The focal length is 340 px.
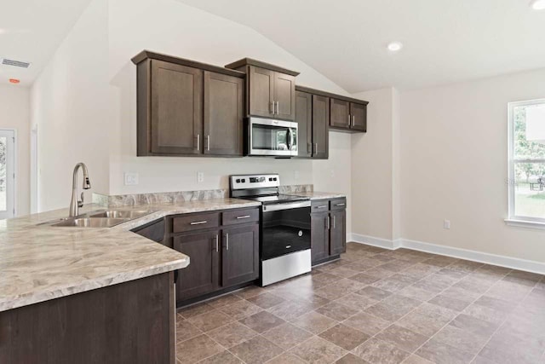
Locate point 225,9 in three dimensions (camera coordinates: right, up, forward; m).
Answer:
(-0.52, 1.90, 3.74)

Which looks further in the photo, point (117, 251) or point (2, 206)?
point (2, 206)

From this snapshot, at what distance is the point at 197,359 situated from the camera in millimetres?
2219

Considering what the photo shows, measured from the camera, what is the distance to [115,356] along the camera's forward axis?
122 centimetres

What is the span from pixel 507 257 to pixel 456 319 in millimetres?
2042

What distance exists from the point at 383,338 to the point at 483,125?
130 inches

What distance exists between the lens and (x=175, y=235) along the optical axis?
2.88m

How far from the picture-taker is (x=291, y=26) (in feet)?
13.1

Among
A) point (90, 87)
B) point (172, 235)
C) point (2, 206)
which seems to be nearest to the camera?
point (172, 235)

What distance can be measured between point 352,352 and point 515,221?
10.3ft

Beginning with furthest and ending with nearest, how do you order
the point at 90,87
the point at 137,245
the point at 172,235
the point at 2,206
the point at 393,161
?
the point at 2,206 → the point at 393,161 → the point at 90,87 → the point at 172,235 → the point at 137,245

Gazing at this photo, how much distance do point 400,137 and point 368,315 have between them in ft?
10.5

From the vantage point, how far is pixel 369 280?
3738 millimetres

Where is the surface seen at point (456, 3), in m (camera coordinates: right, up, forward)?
(1.71, 1.65, 3.14)

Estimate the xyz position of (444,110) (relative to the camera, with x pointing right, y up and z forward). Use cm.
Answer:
(242, 101, 475)

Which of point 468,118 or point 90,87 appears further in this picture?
point 468,118

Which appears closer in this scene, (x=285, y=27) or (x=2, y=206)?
(x=285, y=27)

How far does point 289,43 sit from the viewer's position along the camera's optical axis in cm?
438

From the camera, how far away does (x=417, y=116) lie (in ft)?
16.5

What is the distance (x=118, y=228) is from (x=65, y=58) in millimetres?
3555

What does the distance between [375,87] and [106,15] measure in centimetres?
372

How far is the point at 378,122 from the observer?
5.24m

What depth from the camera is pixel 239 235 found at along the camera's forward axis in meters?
3.32
